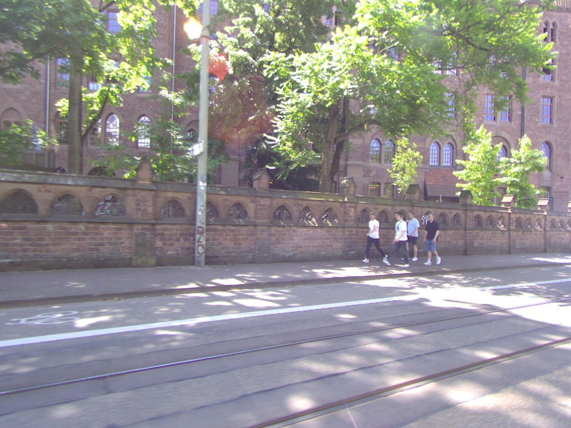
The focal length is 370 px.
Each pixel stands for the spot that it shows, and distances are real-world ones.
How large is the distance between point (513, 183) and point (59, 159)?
1190 inches

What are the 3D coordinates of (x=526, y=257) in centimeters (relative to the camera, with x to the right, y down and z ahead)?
(1038, 183, 1606)

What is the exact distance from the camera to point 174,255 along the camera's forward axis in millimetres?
10175

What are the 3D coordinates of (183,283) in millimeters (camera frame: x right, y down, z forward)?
(-2203, 1437, 7918)

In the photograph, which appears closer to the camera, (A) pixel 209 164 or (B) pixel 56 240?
(B) pixel 56 240

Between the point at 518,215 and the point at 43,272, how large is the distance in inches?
820

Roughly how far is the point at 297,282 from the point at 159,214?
414 cm

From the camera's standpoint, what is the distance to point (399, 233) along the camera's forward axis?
40.5 ft

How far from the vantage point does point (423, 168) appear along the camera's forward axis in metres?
31.4

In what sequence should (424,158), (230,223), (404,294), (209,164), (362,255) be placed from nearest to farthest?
(404,294) < (230,223) < (209,164) < (362,255) < (424,158)

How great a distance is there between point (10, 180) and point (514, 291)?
11.6m

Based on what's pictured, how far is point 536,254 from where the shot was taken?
1752 cm

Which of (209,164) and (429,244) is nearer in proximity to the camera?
(209,164)

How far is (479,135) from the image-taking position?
18171mm

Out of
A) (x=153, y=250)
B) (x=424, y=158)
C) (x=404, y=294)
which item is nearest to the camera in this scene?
(x=404, y=294)

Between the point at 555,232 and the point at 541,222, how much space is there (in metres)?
1.72

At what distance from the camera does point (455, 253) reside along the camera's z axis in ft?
52.6

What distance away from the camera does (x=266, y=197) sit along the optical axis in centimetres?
1159

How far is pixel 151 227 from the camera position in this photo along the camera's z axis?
983cm

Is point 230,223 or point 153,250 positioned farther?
point 230,223

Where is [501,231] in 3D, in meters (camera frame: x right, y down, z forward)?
(10.71, 0.84, 18.47)

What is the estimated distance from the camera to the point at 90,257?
9086mm

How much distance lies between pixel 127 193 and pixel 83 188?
3.29 ft
